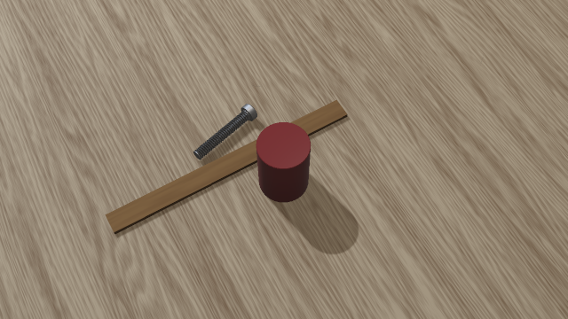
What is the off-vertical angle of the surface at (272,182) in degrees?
around 0 degrees
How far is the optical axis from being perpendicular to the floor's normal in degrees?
around 61 degrees
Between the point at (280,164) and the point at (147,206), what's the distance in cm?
around 10.0 centimetres
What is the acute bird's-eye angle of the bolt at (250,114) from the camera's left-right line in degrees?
around 45 degrees
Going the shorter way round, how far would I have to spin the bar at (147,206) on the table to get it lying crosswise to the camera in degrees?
around 30 degrees
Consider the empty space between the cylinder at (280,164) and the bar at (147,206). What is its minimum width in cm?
around 0.4 centimetres
